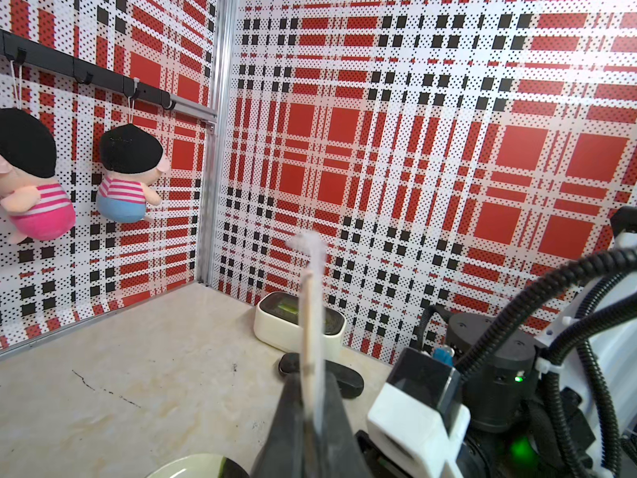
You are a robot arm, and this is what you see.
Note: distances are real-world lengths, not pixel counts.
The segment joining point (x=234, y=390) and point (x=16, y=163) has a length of 43.5 cm.
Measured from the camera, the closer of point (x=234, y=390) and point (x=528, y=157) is point (x=234, y=390).
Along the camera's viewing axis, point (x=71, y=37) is 42.3 cm out.
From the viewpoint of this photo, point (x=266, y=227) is 75.3 cm away.
